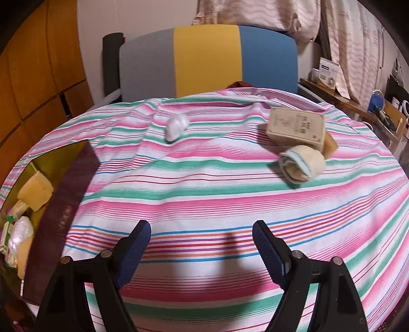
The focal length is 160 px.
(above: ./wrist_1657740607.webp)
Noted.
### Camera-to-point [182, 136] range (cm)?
28.0

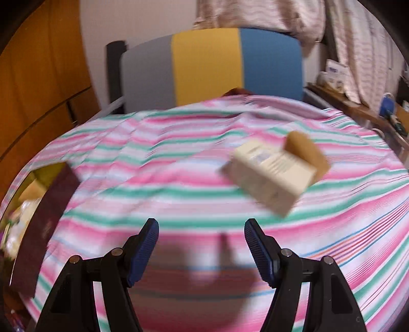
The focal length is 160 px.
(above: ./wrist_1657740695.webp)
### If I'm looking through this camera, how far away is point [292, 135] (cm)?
19.8

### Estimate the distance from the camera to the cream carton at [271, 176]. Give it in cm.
15.1

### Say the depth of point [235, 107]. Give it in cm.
35.4

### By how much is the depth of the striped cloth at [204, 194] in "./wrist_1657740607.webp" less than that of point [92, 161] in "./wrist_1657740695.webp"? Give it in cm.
10.0

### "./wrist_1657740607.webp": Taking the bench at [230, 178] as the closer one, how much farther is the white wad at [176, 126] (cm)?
6.5

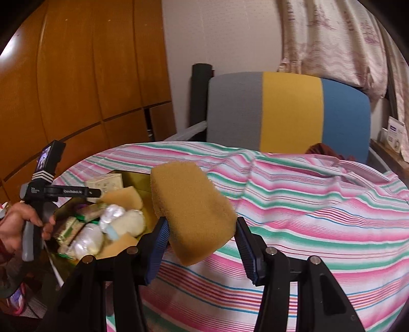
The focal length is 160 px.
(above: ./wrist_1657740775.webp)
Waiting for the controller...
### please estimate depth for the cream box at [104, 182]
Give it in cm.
30.9

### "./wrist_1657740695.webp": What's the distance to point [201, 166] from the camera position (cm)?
22.7

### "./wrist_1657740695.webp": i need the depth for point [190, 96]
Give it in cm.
78.9

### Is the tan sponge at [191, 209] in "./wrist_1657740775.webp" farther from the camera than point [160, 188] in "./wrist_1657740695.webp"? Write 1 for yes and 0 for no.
0

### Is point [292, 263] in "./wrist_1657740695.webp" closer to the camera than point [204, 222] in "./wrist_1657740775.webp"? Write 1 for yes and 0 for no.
1

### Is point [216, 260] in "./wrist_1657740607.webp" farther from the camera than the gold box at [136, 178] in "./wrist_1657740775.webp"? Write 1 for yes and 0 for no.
0

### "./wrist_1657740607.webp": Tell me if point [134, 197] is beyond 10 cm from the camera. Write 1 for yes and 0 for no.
1

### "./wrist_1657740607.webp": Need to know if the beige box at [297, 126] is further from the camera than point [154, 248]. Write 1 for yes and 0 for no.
1

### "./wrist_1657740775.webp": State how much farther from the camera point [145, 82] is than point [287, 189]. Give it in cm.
71.9

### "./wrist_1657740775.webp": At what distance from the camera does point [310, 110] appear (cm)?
65.7

